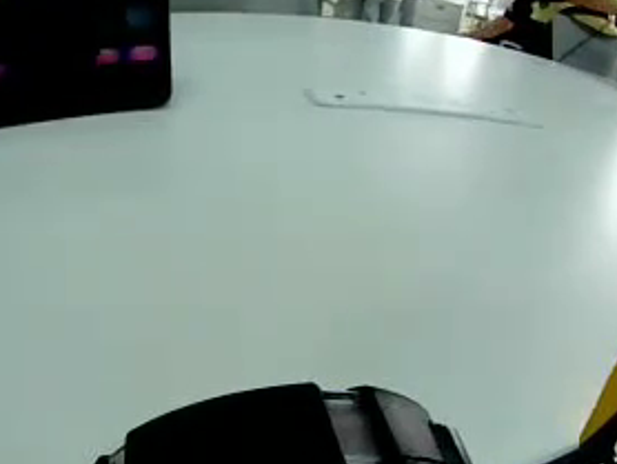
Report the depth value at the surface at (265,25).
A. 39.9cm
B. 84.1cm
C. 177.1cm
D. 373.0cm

B

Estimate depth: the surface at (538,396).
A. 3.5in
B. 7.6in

B

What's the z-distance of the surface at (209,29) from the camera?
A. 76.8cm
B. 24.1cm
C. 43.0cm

A

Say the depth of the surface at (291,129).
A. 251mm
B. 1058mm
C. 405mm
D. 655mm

C

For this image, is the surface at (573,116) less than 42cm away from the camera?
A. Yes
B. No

B

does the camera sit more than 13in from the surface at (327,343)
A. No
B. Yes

A

